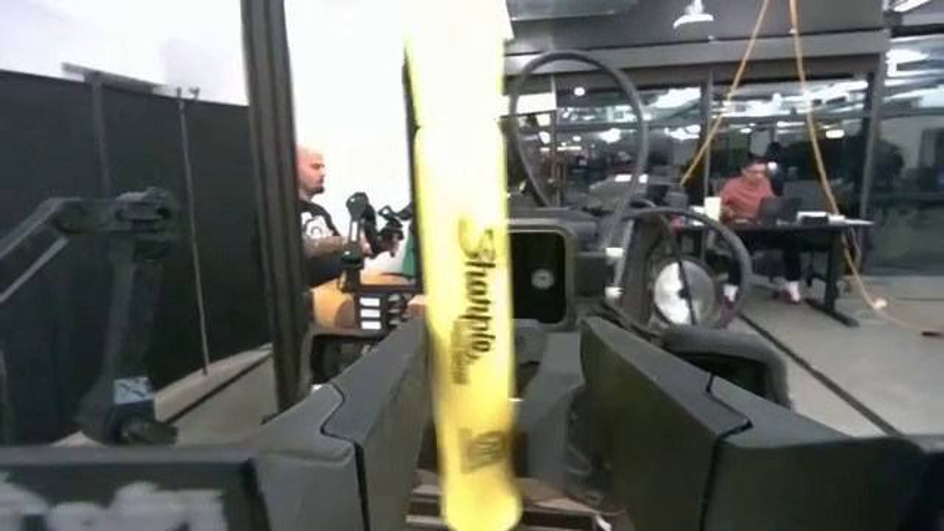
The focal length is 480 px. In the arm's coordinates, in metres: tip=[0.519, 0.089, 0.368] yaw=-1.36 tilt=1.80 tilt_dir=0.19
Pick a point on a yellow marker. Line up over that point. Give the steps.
Yellow marker: at (453, 27)
Spot straight below the gripper: (519, 413)
Gap right in the image ≈ -0.009 m
Gap up in the image ≈ -0.015 m, after correcting for the viewing angle (in raw pixels, the point is above the landing spot)
Image right, in the arm's axes = (cos(yaw), sin(yaw)) = (cos(-1.36), sin(-1.36)) = (0.209, -0.978)
Image up, in the arm's axes = (-sin(yaw), cos(yaw)) = (0.978, 0.209)
Move = gap right * image right + gap up * image up = -0.009 * (0.209, -0.978) + (-0.015) * (0.978, 0.209) = (-0.017, 0.006) m
Target = tip + move = (0.519, 0.089) + (-0.017, 0.006) = (0.502, 0.095) m
Length of the move = sqrt((-0.017)^2 + 0.006^2) = 0.018 m
Lined up already (within 0.02 m)? 0.018 < 0.02, so yes
